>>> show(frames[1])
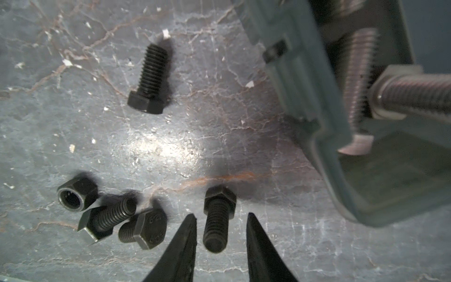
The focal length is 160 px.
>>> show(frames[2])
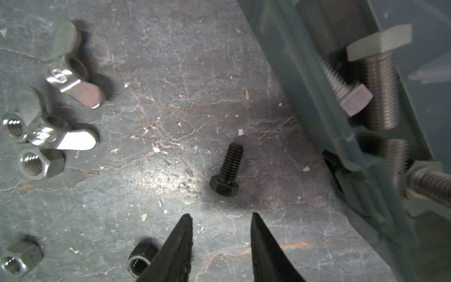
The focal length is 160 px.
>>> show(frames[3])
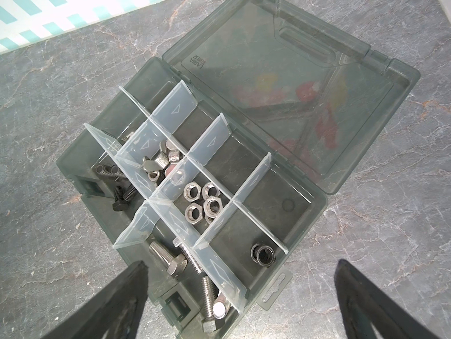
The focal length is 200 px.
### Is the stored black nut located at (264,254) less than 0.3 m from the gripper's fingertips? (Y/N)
Y

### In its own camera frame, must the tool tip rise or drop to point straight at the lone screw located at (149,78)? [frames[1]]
Up

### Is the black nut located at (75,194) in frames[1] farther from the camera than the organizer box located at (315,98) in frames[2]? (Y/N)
Y

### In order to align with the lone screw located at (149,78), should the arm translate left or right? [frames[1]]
Left

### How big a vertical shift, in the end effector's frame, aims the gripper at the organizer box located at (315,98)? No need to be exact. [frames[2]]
0.07 m up

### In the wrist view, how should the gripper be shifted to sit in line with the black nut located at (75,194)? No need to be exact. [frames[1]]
0.10 m to the left / 0.00 m up

